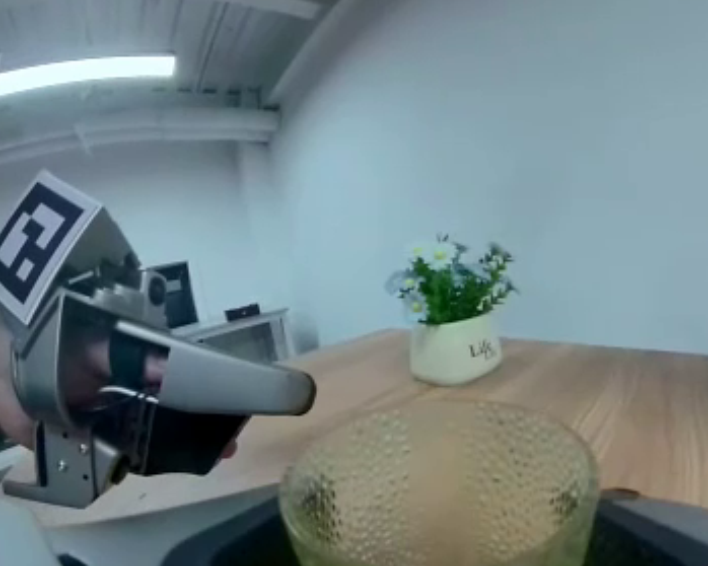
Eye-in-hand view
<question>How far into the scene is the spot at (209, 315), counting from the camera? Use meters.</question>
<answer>2.59 m</answer>
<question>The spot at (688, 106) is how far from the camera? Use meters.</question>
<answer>0.37 m</answer>
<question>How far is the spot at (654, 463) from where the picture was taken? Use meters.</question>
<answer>0.10 m</answer>
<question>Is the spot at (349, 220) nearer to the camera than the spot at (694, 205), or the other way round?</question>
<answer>the spot at (694, 205)</answer>
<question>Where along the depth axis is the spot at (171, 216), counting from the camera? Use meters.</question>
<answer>2.48 m</answer>
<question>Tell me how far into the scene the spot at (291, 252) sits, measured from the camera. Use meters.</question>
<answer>2.34 m</answer>
